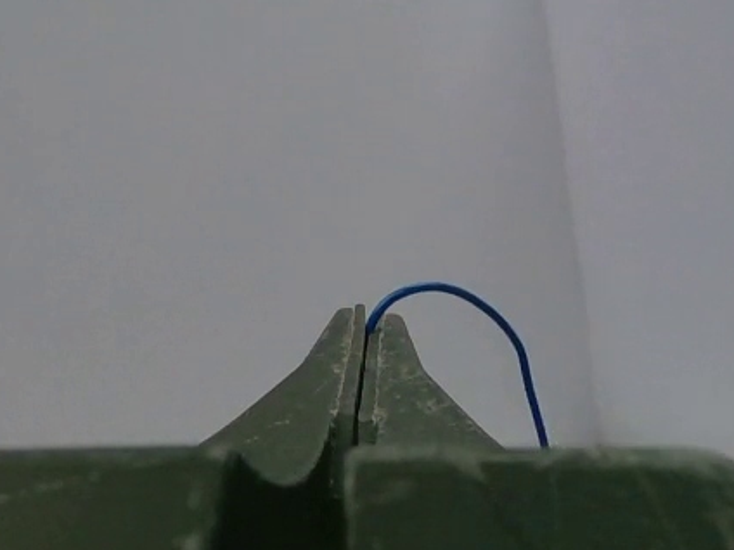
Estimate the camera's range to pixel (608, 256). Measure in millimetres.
around 1020mm
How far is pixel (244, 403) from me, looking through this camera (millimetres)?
around 799mm
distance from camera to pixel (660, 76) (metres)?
around 0.842m
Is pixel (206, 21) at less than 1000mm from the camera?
yes
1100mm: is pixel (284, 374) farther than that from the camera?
no
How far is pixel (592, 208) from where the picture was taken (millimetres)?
around 1011mm
